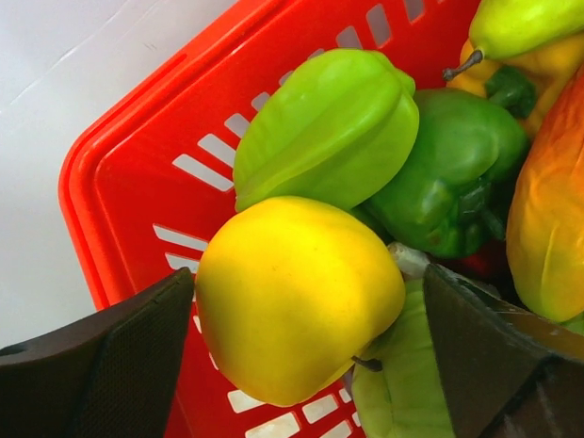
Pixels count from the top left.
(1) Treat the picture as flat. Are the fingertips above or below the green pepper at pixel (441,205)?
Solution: The fingertips appear below the green pepper at pixel (441,205) in the picture.
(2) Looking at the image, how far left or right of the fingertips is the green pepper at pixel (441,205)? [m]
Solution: About 0.052 meters to the right.
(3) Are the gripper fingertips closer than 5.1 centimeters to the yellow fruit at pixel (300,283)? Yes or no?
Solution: yes
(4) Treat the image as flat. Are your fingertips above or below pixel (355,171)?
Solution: The fingertips appear below pixel (355,171) in the image.
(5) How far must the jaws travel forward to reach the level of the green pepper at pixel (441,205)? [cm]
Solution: Estimated 2.9 centimeters.
